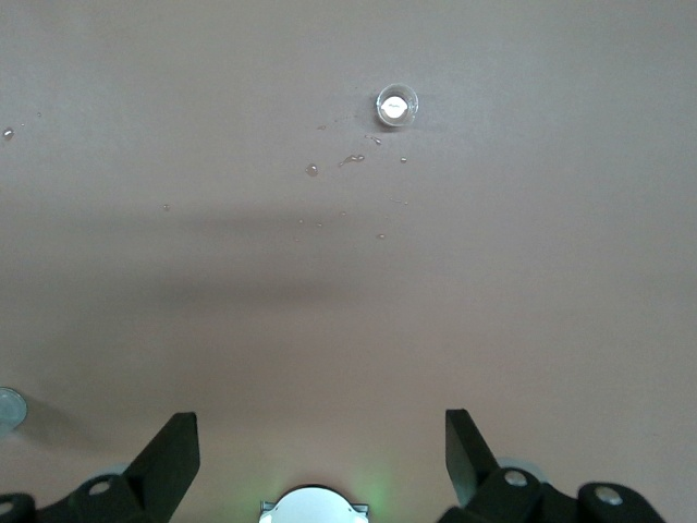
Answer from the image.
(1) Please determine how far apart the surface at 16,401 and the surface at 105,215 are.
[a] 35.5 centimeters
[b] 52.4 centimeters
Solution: [a] 35.5 centimeters
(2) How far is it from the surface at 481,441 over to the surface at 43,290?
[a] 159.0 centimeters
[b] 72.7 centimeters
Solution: [b] 72.7 centimeters
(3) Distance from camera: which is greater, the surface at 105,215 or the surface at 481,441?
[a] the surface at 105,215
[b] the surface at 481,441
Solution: [a] the surface at 105,215
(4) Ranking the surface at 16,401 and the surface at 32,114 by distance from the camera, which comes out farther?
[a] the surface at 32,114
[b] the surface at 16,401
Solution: [b] the surface at 16,401
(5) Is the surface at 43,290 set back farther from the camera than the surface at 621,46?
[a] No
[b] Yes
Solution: [b] Yes
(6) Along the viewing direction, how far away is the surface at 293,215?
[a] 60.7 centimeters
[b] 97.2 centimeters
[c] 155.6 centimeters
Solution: [a] 60.7 centimeters
